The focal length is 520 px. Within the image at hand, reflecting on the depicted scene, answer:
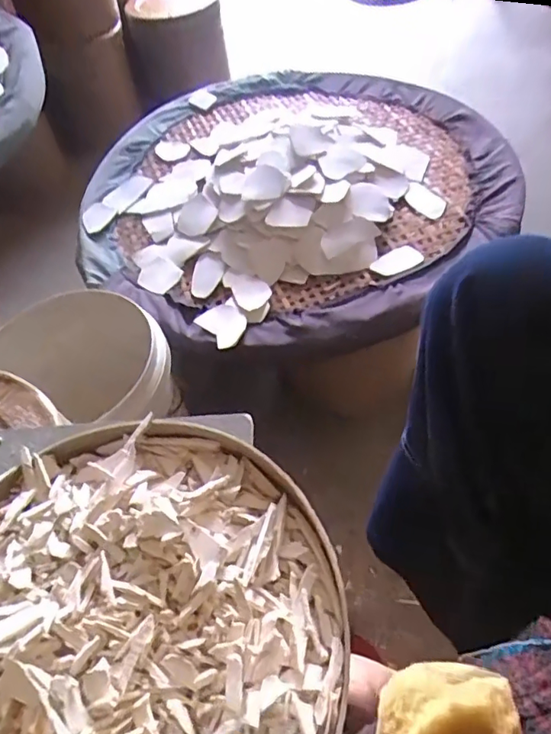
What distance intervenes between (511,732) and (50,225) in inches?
73.68

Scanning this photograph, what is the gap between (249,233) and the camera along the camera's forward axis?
90.7 centimetres

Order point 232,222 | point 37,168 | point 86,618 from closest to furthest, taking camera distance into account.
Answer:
point 86,618
point 232,222
point 37,168

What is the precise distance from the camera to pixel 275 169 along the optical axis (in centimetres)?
93.3

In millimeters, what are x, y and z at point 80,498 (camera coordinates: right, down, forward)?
(-146, 99, 393)

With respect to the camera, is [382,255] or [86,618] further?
[382,255]

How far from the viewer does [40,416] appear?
0.499m

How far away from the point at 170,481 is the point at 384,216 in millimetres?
649

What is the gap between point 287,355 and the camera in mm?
840

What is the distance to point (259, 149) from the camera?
98.5 centimetres

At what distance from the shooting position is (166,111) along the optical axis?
48.18 inches

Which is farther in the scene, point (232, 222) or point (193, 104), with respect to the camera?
point (193, 104)

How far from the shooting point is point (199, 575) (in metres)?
0.350

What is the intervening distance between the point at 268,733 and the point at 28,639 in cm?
15.7

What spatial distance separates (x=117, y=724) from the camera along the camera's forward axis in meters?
0.315

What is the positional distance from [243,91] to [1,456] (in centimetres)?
107.8

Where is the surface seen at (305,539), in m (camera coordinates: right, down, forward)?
(0.022, 0.124, 0.375)

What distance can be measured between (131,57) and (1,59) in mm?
974

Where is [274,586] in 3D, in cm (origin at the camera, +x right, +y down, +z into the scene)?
(-0.1, 15.1, 36.1)

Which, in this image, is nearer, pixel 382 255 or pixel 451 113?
pixel 382 255

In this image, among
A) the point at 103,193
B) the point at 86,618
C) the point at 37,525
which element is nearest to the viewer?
the point at 86,618

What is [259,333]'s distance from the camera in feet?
2.748

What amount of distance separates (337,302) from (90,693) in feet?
2.068
